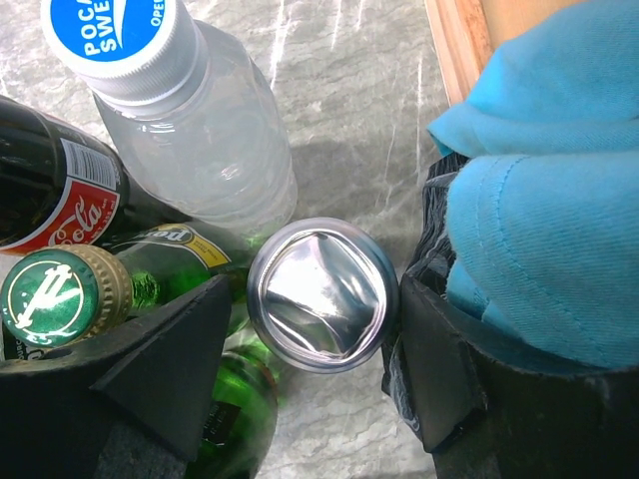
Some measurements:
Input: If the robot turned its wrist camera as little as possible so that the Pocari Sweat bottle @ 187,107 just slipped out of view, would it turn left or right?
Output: Right
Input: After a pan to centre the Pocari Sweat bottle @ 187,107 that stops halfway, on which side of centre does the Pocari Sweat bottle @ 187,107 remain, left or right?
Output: Left
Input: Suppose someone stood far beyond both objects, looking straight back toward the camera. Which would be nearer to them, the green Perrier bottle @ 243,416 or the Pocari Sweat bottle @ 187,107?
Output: The green Perrier bottle
